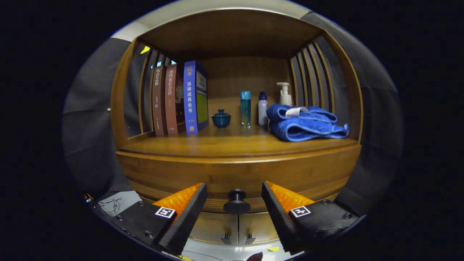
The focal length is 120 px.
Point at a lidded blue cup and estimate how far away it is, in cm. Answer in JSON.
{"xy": [221, 119], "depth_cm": 37.8}
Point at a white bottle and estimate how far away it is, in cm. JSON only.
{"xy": [262, 110], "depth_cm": 39.5}
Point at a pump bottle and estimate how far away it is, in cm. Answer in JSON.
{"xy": [285, 93], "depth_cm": 38.0}
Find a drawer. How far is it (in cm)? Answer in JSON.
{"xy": [224, 173], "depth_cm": 15.1}
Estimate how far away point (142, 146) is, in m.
0.194
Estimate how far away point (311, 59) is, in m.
0.250
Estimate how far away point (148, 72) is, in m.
0.706
